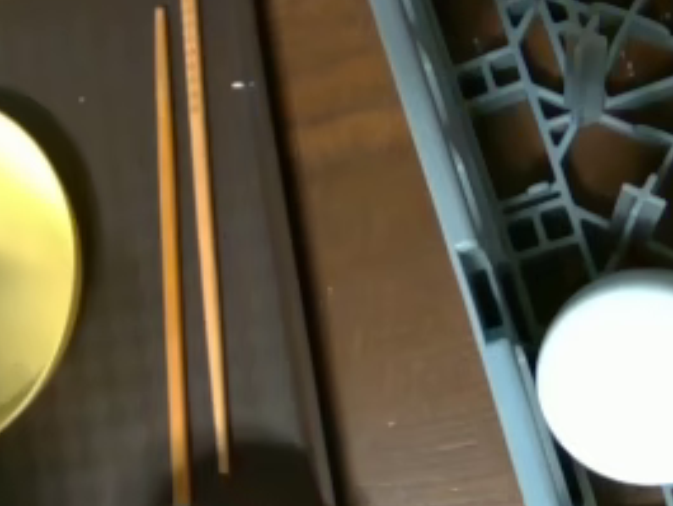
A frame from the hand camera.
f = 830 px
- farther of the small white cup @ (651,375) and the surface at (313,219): The surface at (313,219).
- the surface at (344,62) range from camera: 38 cm.
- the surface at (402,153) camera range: 37 cm.
